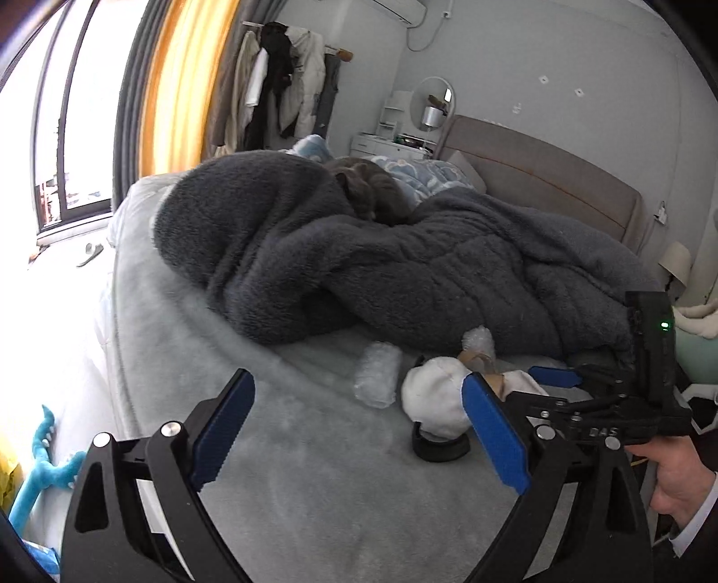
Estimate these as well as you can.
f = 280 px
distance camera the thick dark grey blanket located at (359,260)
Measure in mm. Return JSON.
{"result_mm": 238}
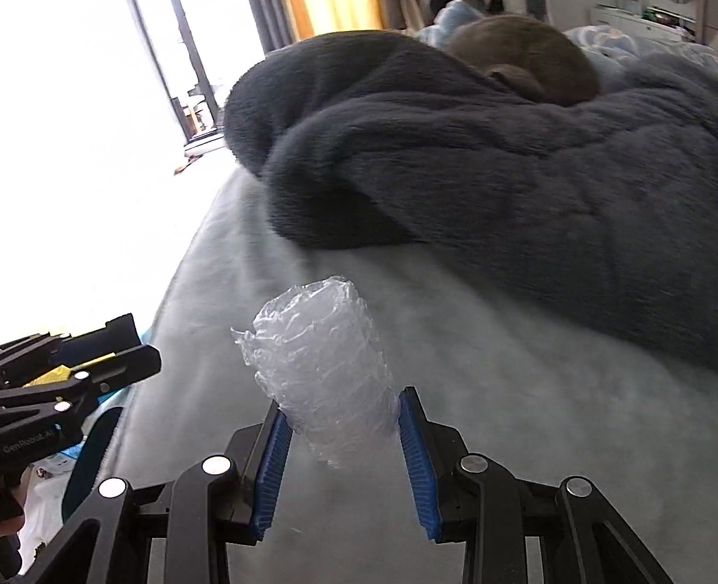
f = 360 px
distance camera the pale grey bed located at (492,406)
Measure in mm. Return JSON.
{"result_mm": 186}
